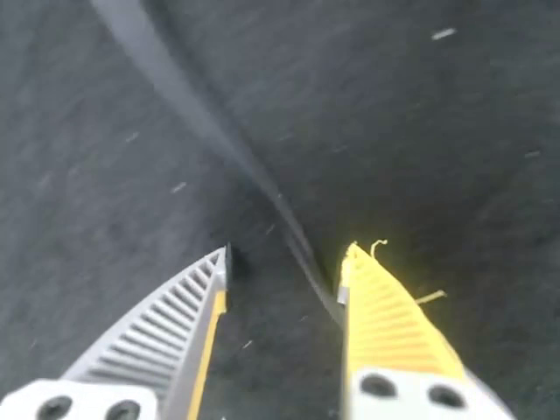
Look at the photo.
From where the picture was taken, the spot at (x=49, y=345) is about 127 mm away.
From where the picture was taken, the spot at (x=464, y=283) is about 133 mm away.
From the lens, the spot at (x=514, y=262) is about 133 mm away.
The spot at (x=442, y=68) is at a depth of 116 mm.
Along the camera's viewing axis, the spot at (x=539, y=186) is 127 mm out.
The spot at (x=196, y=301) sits 102 mm from the camera.
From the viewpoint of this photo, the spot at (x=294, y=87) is 114 mm away.
